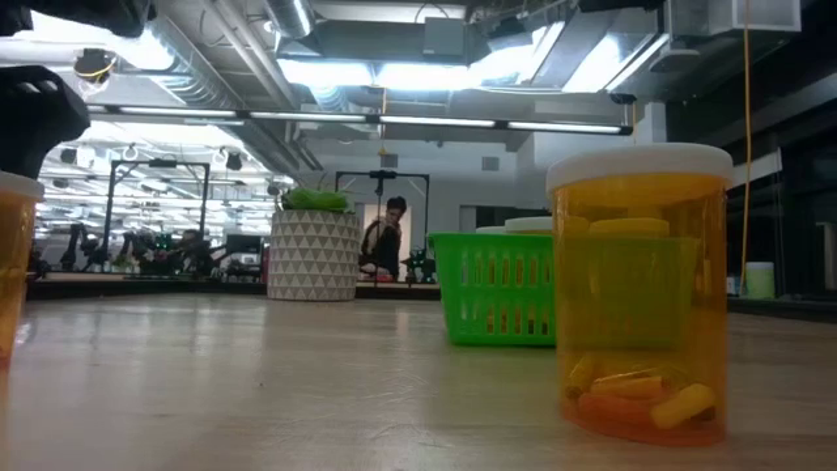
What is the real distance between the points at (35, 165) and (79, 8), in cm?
7.6
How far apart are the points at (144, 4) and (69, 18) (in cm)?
3.2
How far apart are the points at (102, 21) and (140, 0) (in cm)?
2.1
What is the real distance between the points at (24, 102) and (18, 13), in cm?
4.3
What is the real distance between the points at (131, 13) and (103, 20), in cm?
1.8
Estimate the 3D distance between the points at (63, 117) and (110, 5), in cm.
6.5
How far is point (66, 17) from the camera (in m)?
0.185
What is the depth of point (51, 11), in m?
0.183
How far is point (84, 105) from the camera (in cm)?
23.4
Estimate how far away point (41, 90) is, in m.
0.220
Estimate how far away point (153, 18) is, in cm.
20.6
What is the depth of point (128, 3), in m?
0.174
